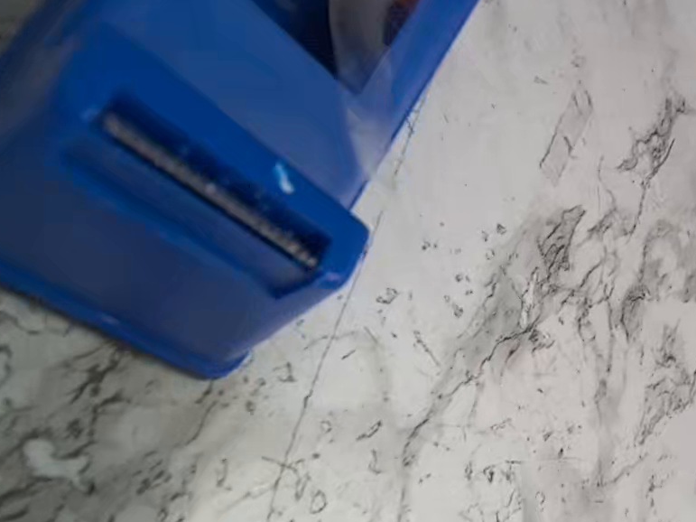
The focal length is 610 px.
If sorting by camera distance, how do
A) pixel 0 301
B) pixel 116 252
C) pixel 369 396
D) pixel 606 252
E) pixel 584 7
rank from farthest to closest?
pixel 584 7 > pixel 606 252 > pixel 369 396 > pixel 0 301 > pixel 116 252

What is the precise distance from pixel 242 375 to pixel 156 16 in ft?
0.26

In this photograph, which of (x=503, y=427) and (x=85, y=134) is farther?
(x=503, y=427)

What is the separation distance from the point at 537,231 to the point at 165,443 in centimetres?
14.3

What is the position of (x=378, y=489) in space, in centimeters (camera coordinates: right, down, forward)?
(0.9, 5.9, 17.1)

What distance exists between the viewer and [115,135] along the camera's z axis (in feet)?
0.31

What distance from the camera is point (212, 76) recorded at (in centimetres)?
11.0

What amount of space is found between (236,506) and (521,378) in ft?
0.34

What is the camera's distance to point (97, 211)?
0.347ft

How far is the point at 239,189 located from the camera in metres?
0.10

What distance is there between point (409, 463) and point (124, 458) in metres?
0.07

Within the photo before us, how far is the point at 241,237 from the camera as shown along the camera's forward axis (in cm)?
10.1

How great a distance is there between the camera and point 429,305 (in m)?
0.19

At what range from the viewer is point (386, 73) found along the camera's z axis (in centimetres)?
12.7

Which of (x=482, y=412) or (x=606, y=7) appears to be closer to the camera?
(x=482, y=412)

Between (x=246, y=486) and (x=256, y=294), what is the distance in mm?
61

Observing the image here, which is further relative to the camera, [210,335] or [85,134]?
[210,335]

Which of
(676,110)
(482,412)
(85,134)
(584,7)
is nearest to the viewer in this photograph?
(85,134)

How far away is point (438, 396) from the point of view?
0.616 feet

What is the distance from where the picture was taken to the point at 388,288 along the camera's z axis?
18.6 cm

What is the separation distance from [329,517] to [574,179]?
0.531 ft

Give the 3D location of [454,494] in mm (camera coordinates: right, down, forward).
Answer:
(32, 68, 184)

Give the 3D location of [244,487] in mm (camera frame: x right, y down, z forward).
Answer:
(-22, 50, 153)
